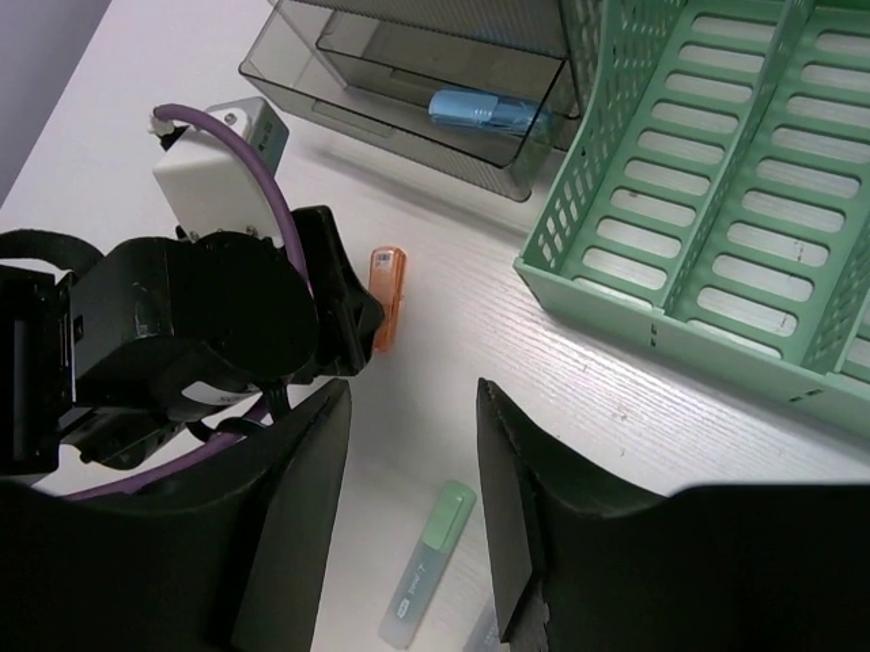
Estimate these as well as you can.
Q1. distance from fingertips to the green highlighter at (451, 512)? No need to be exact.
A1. 24cm.

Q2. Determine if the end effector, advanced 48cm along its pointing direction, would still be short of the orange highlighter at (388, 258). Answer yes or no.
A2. No.

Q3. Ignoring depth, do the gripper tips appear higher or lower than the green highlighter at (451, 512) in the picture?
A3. Higher.

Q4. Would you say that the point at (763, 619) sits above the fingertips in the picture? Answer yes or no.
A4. No.

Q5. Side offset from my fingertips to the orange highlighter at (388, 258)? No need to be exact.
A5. Left: 3cm.

